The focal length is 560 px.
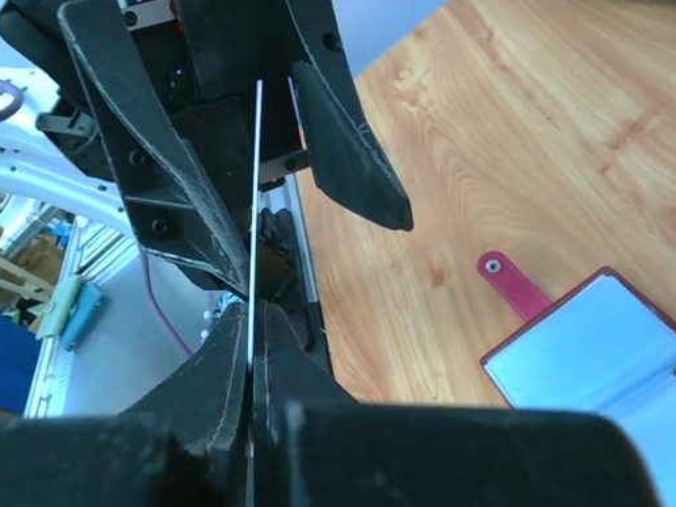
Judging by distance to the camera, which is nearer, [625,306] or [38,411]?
[625,306]

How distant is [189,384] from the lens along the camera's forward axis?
0.283 feet

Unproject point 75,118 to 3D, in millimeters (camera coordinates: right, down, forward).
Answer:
(-168, -86, 338)

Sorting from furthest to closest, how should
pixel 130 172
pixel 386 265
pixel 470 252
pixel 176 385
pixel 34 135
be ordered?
pixel 386 265 > pixel 470 252 > pixel 34 135 > pixel 130 172 > pixel 176 385

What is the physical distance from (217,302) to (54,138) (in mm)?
334

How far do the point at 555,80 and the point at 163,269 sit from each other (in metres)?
0.547

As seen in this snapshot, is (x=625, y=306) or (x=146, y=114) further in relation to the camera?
(x=625, y=306)

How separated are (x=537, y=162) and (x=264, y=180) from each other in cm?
28.2

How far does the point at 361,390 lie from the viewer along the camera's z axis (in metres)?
0.465

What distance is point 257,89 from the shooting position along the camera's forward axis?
0.783ft

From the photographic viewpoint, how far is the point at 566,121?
1.561 ft

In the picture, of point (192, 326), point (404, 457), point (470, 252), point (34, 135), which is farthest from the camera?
point (192, 326)

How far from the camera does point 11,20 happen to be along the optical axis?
0.820 ft

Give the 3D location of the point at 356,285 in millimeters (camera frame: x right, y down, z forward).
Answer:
(15, 30, 530)

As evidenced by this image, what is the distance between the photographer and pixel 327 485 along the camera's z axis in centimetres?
3.2

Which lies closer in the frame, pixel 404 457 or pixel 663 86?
pixel 404 457

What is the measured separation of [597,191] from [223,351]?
0.387 m

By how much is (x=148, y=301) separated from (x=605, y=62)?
593 mm

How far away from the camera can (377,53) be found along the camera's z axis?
0.754 meters

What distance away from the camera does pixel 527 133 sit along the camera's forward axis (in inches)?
19.51

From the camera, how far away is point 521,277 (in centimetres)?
41.1

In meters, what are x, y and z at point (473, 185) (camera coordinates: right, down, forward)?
(0.113, -0.058, 0.504)

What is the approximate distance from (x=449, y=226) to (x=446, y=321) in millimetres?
89
